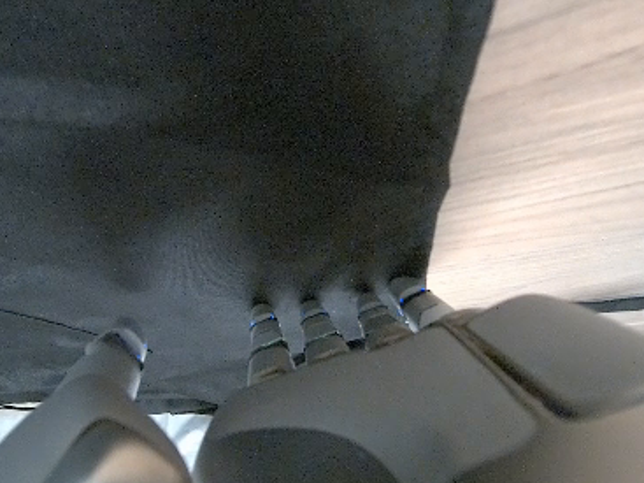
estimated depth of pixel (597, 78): 9.8 cm
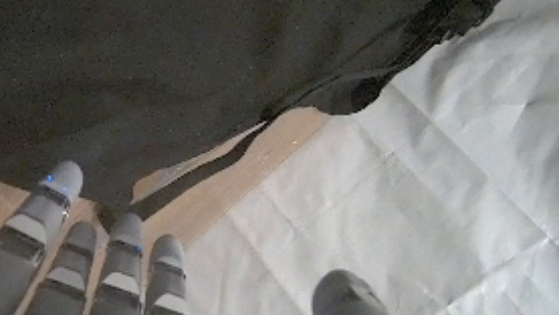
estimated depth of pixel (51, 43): 17.3 cm
